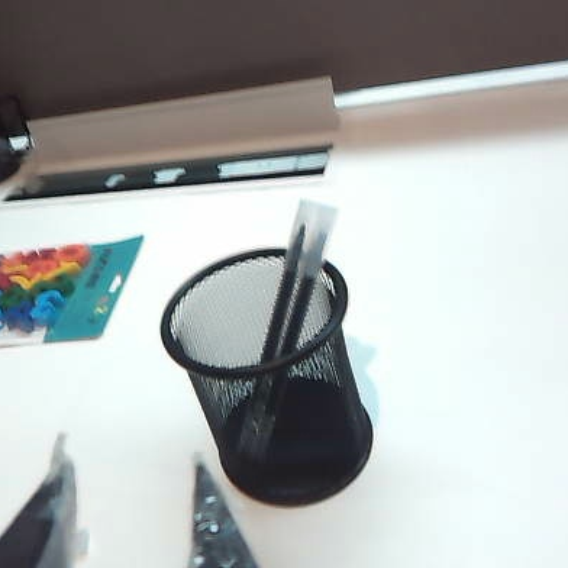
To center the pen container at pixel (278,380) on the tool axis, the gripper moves 0.044 m right and 0.126 m down.
